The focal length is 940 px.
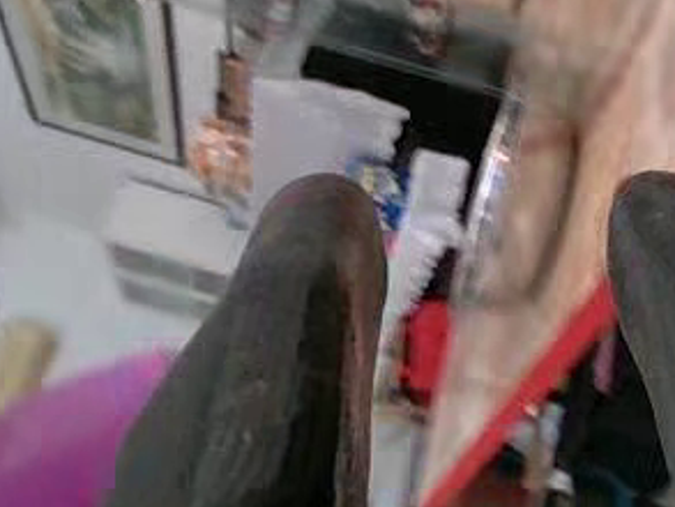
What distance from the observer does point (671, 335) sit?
0.080 meters

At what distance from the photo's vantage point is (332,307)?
0.071 meters

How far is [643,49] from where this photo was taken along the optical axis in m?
0.497

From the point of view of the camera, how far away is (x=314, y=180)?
9.5 centimetres

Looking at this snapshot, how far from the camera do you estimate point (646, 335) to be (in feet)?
0.292

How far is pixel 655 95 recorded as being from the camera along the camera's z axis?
0.447 m

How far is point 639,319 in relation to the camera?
0.091 metres

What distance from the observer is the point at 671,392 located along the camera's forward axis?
83mm

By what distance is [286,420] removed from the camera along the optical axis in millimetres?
63
